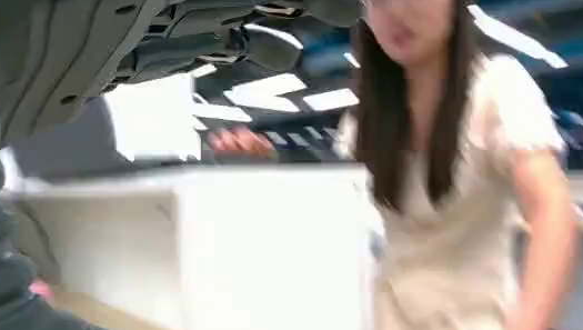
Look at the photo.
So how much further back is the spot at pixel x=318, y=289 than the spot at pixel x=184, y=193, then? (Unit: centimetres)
5.8 centimeters.
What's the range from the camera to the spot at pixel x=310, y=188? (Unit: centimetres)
41.8 centimeters.
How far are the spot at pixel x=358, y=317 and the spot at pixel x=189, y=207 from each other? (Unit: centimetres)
19.2 centimeters.
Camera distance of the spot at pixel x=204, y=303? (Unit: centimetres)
36.2 centimeters.
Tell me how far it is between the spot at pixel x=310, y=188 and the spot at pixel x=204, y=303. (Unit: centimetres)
12.9 centimeters.
